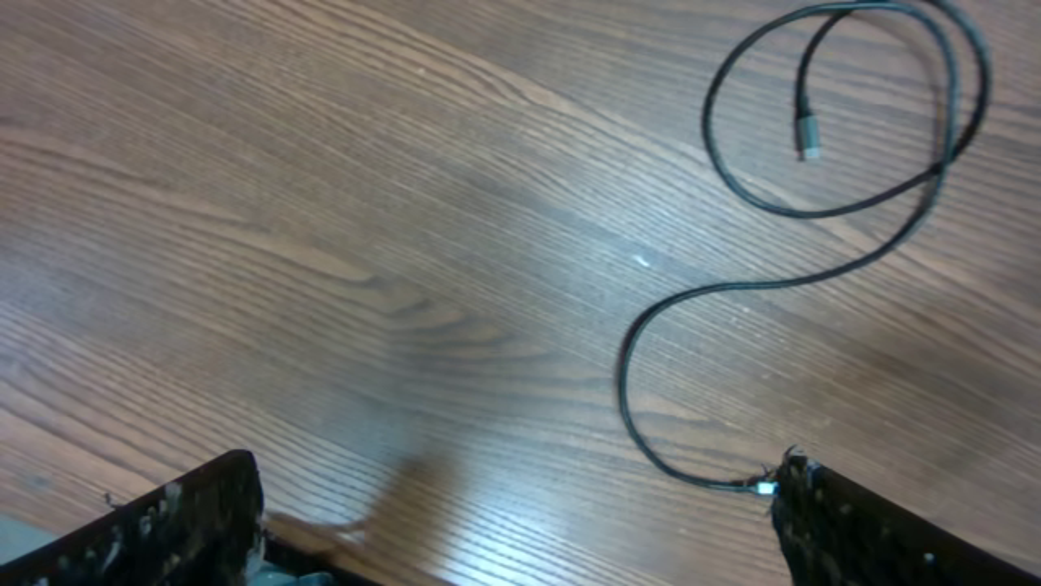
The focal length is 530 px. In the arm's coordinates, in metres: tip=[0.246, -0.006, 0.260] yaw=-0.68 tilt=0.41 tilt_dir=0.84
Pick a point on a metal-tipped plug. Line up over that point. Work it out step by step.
Metal-tipped plug: at (807, 135)
Going straight down, the gripper lands at: (511, 324)
Error right in the picture ≈ 0.194 m
Error up in the picture ≈ 0.129 m
Picture right, in the arm's axes = (cos(yaw), sin(yaw)) = (cos(-0.68), sin(-0.68)) = (0.778, -0.629)
Picture up, in the arm's axes = (-sin(yaw), cos(yaw)) = (0.629, 0.778)
Move = error right * picture right + error up * picture up = 0.194 * (0.778, -0.629) + 0.129 * (0.629, 0.778) = (0.232, -0.022) m
New position = tip + move = (0.246, -0.006) + (0.232, -0.022) = (0.478, -0.028) m
Length of the move = sqrt(0.232^2 + (-0.022)^2) = 0.233 m
Already lined up (within 0.02 m)? 0.233 >= 0.02, so no
